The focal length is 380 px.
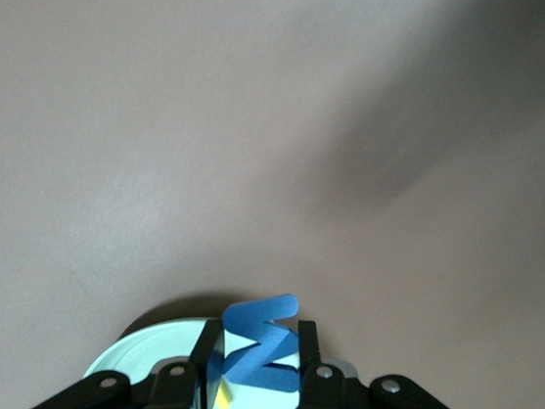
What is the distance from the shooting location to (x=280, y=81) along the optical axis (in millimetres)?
250

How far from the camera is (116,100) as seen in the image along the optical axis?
255 mm

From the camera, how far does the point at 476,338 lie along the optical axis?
292 mm

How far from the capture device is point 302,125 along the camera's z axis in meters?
0.26

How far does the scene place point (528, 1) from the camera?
0.23 meters

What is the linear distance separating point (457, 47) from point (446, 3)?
28 millimetres

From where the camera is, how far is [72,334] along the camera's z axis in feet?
0.98

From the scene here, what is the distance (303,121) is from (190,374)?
0.598 feet

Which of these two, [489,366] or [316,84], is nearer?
[316,84]

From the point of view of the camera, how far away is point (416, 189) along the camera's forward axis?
0.869 ft

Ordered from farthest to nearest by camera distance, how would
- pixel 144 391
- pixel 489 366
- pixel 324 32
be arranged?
pixel 489 366 > pixel 324 32 > pixel 144 391

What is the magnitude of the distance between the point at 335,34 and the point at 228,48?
69 mm

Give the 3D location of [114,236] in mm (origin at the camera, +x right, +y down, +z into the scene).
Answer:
(-114, 23, 278)

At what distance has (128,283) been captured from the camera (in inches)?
11.29

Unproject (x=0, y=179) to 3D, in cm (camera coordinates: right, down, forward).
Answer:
(-19.1, -1.7, 27.0)

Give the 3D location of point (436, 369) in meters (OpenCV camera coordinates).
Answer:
(0.133, 0.134, 0.299)

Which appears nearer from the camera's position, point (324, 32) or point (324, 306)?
point (324, 32)

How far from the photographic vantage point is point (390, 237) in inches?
10.77

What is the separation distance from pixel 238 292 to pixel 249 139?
0.11 meters

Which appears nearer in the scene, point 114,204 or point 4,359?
point 114,204

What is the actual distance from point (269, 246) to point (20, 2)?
22.3cm

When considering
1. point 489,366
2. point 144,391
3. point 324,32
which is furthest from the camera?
point 489,366

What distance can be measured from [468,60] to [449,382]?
0.812 ft
